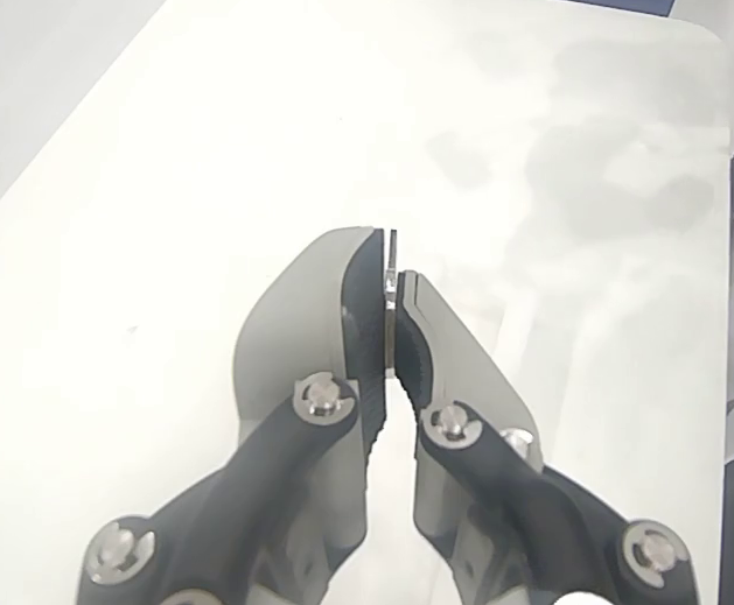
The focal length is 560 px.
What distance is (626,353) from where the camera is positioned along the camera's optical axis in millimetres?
382

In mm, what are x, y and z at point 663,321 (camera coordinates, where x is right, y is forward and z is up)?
(212, 390, -14)

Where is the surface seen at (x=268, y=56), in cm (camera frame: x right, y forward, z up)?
(-10.0, 55.7, 25.0)

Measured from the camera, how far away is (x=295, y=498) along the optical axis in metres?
0.08

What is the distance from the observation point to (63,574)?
0.34 m

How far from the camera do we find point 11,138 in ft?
4.82

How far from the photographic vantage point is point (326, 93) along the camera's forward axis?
0.53m

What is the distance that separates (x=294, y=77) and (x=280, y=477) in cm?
52.3

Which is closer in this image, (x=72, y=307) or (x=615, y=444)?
(x=615, y=444)

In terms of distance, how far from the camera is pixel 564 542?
0.07 metres

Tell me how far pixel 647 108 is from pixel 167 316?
0.45m

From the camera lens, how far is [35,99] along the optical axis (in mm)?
1529

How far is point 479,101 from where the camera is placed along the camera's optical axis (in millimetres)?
506

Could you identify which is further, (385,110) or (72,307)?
(385,110)

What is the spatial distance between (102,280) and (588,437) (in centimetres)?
37.6

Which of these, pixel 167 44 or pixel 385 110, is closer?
pixel 385 110

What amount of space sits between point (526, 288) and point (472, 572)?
343 mm
